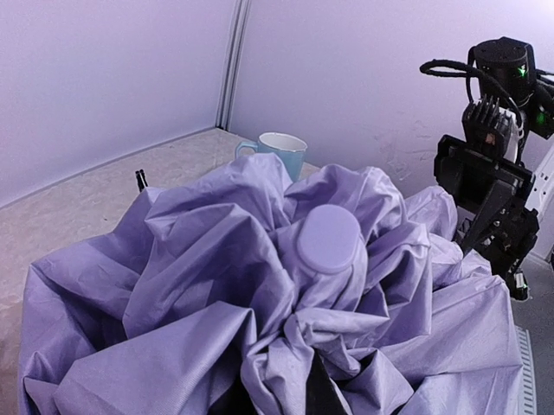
How far from the camera would you say the round lavender knob is? Reply in plain English. Not visible? Then just say 'NOT_FOUND'.
Relative to the camera, the round lavender knob sits at a depth of 9.3 cm.
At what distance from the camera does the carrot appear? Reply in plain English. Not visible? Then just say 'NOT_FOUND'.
NOT_FOUND
